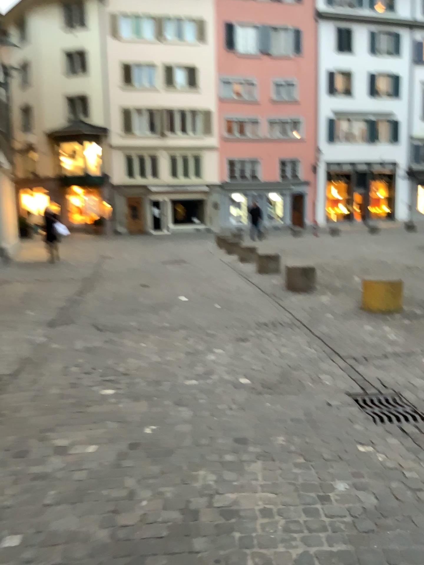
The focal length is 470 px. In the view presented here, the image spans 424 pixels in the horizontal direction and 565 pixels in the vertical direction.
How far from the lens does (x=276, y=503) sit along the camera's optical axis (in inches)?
82.5

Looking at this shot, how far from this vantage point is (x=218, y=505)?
82.0 inches

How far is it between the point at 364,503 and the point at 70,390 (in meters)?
2.26

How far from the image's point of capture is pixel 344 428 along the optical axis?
283 cm

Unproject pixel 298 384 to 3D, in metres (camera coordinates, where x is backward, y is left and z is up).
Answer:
(-3.56, -0.66, -0.81)

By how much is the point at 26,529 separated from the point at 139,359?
7.19 ft

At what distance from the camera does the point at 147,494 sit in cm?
219

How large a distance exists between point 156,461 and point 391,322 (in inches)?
132

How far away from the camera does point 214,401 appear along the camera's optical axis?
127 inches

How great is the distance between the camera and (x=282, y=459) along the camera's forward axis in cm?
247

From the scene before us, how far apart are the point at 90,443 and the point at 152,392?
76 cm

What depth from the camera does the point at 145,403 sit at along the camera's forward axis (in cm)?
324

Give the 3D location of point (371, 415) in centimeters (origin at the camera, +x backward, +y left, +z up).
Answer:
(-302, -102, -89)

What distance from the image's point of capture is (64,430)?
9.54ft

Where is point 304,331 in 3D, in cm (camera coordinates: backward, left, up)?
(-485, -96, -56)

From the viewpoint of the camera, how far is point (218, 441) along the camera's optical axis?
267cm
